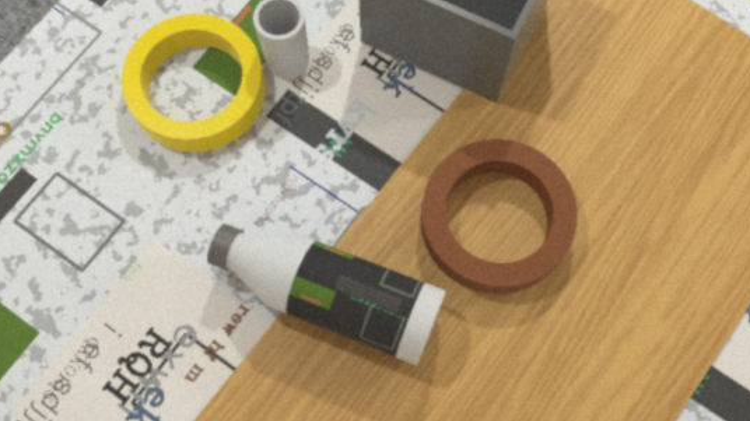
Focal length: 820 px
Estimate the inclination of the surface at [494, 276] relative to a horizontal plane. 0°
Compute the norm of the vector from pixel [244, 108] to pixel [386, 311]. 7.5 inches
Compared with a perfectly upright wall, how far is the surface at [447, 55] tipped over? 0°
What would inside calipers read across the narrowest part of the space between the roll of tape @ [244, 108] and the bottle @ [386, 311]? 2.8 inches
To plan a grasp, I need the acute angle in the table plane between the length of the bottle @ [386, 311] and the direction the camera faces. 67°
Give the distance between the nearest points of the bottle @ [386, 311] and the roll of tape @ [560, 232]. 0.7 inches
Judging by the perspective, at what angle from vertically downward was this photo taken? 19°
